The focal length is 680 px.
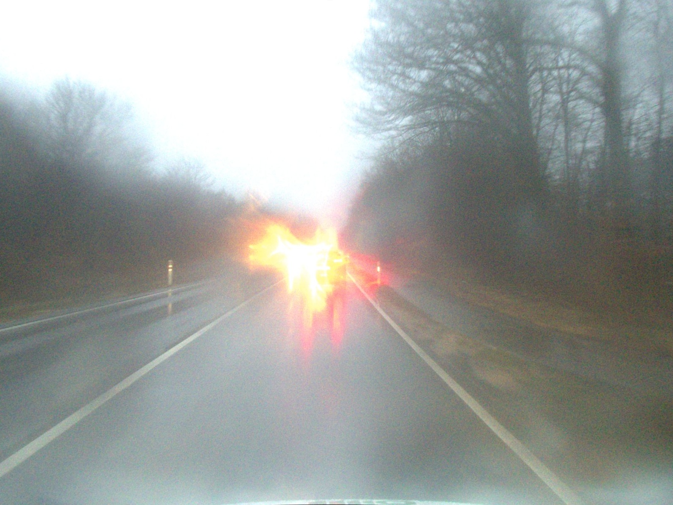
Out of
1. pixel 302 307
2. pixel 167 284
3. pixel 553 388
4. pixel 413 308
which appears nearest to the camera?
pixel 553 388

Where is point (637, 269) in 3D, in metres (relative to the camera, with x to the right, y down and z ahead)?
(7.45, 0.39, 16.90)

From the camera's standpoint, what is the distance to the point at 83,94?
38593 millimetres

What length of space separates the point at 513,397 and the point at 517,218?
24.3 meters

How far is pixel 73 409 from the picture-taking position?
6221mm

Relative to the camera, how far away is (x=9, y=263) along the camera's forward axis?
80.4ft

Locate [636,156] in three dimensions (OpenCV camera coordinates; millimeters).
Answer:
(8446, -2566, 19237)

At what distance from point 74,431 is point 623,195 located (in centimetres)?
1794

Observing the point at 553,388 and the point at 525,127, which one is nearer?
the point at 553,388

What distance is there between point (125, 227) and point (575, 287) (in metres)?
25.8

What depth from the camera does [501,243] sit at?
1553 inches

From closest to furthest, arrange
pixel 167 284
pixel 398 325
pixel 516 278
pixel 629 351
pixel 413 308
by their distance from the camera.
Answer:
pixel 629 351 → pixel 398 325 → pixel 413 308 → pixel 167 284 → pixel 516 278

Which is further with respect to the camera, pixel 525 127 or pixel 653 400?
pixel 525 127

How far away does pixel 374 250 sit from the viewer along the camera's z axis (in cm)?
2976

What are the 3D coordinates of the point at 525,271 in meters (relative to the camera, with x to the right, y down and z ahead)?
(8.46, 0.80, 30.44)

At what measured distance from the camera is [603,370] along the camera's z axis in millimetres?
7564

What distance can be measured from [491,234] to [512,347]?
29515 mm

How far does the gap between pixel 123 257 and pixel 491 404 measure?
124ft

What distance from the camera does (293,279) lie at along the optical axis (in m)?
24.6

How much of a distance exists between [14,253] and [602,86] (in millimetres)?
20711

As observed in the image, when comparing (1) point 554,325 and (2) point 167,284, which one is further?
(2) point 167,284

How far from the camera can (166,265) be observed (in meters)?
29.8

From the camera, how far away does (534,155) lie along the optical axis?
3026cm
